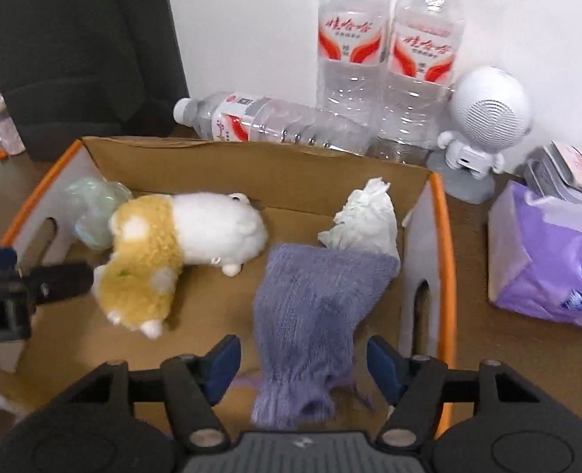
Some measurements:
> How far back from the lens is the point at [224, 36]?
31.6 centimetres.
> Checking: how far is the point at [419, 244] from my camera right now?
21.8 centimetres.
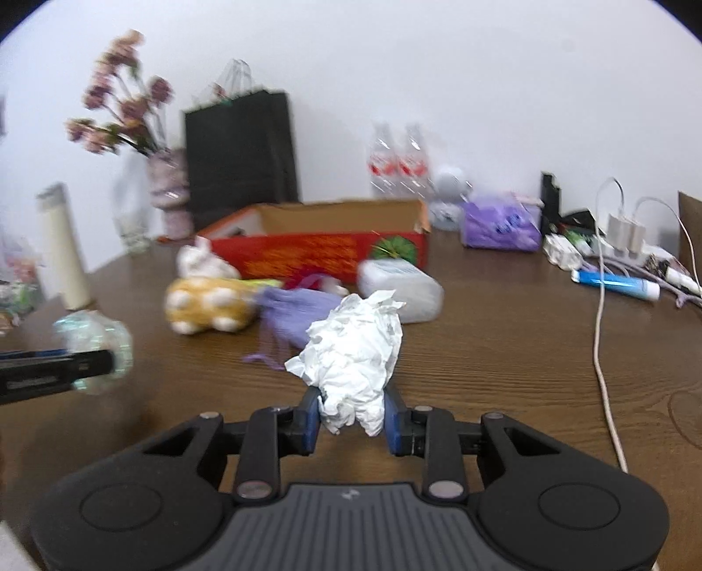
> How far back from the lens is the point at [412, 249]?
38.0 centimetres.
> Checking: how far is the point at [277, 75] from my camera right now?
60.5 centimetres.
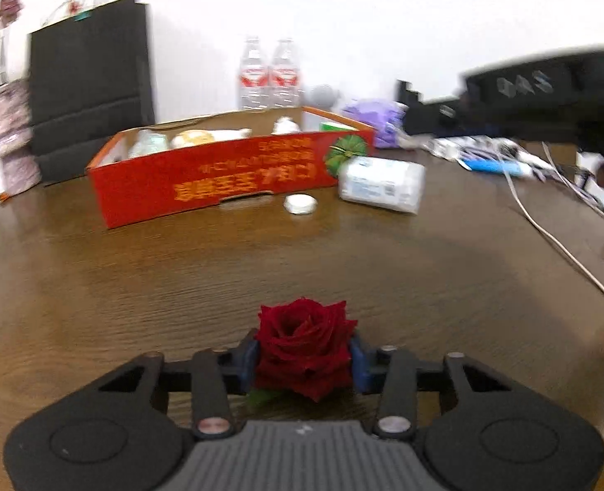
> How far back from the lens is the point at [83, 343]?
15.9 centimetres.
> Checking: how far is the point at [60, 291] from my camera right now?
20.0 centimetres.
